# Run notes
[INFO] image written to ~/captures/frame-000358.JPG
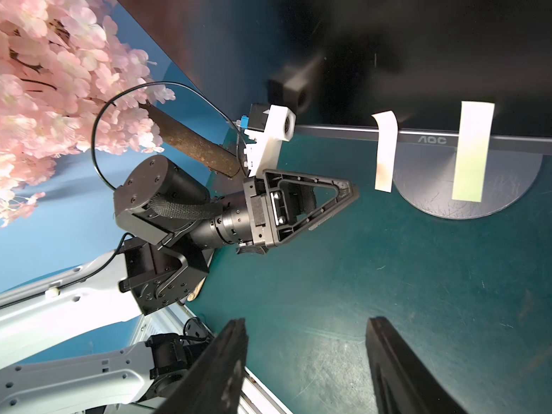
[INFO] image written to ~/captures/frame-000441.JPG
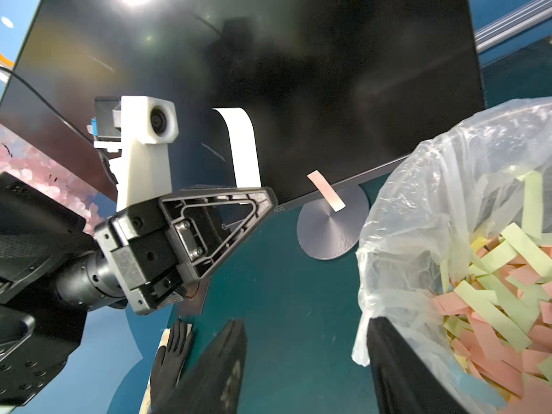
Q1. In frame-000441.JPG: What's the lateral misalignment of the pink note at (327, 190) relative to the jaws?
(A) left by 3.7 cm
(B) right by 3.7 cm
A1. B

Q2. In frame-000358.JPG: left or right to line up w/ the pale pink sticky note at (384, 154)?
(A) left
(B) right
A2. B

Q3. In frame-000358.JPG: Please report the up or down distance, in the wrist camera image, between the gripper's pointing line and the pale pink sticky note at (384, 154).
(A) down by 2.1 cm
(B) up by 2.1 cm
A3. B

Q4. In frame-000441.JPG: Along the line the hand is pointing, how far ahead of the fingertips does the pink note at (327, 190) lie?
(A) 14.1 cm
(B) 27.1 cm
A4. B

